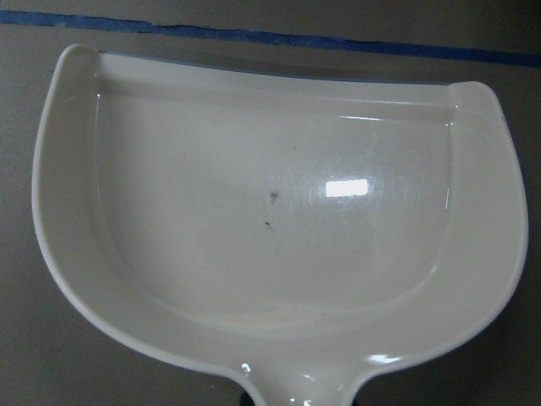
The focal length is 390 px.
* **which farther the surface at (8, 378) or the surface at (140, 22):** the surface at (140, 22)
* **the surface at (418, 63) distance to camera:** 27.8 centimetres
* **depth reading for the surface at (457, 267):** 21.7 centimetres
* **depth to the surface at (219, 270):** 21.7 centimetres
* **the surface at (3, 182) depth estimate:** 22.8 centimetres
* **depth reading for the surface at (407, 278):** 22.1 centimetres
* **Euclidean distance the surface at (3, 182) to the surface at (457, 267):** 26.3 centimetres
